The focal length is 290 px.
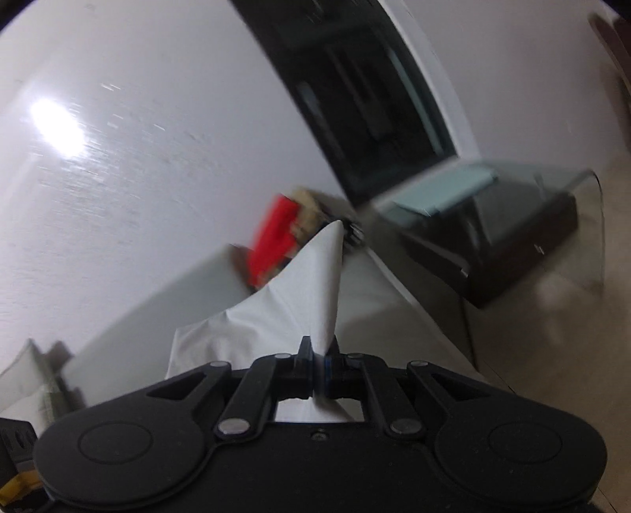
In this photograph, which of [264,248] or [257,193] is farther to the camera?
[257,193]

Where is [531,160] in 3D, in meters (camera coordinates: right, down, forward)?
(0.942, -0.507, 0.999)

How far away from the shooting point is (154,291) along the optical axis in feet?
2.701

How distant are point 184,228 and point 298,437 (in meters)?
0.850

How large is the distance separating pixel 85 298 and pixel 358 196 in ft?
3.340

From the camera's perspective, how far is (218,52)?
2.088ft

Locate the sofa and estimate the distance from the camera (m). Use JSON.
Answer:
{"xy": [138, 324], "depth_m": 0.748}

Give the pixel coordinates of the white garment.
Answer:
[292, 308]

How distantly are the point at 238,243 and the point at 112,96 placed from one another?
0.640 metres

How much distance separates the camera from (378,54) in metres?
0.802

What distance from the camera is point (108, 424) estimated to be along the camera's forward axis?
47mm

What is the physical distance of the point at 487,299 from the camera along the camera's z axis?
571 mm

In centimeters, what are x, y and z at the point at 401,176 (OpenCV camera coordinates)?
(28.6, -34.9, 99.1)

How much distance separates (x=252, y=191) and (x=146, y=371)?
0.628 metres

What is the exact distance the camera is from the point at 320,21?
707mm

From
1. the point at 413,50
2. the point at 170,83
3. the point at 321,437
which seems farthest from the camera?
the point at 413,50

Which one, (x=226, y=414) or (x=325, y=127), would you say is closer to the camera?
(x=226, y=414)

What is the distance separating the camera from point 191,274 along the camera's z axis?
829 millimetres

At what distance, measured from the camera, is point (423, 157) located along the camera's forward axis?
99.7 cm
